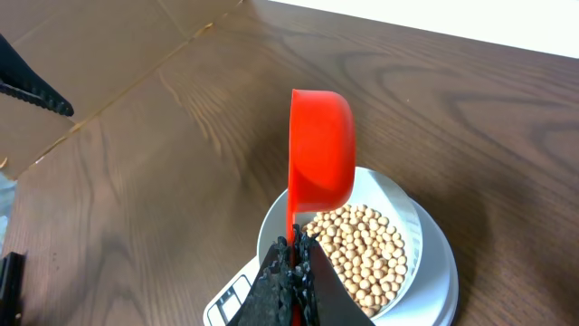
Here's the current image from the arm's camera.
**depth from camera for the spot at pixel (336, 267)
[m] Number only.**
0.227

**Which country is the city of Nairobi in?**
Kenya

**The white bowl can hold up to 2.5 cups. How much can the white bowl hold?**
2.5 cups

**How far is the spot at pixel (174, 101) from where the picture was taken, in m? Number only.**
0.646

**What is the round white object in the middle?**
It is a bowl.

**Range to the bowl near (397, 196), in m? Number only.**
0.212

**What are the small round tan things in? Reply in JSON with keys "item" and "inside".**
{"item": "small round tan things", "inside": "white bowl"}

**Please identify which of the spot at pixel (497, 143) and the spot at pixel (450, 312) is nearest the camera.**
spot at pixel (450, 312)

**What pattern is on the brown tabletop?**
Dark wood grain

